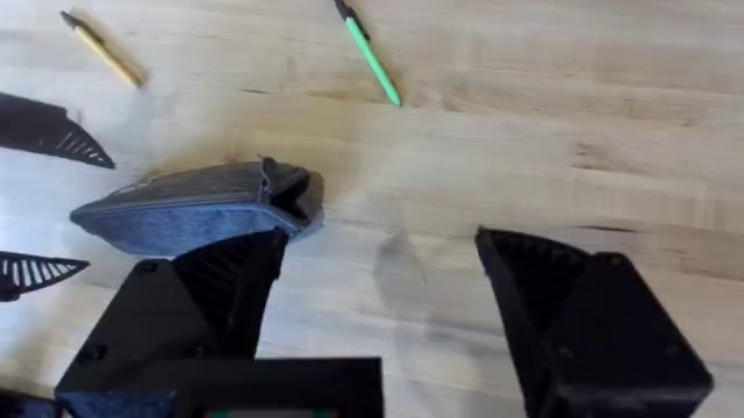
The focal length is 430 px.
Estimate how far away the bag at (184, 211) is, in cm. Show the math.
True span ≈ 22.5 cm
Endpoints: (82, 228), (304, 193)
Span in pixels = √((304 − 82)² + (228 − 193)²) = 225 px
Depth = focal length × true span / span in pixels = 430 × 22.5 / 225 = 43.0 cm
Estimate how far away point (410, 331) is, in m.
0.446
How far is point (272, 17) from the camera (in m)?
0.499
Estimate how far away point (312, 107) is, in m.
0.482
